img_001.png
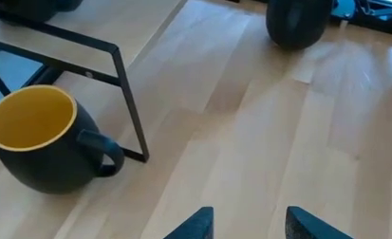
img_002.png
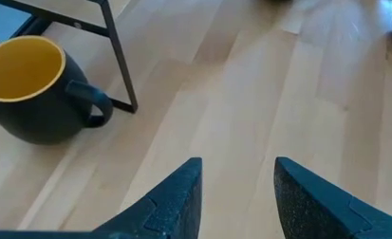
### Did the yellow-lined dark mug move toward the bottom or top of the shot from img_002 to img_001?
bottom

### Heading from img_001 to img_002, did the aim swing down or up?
down

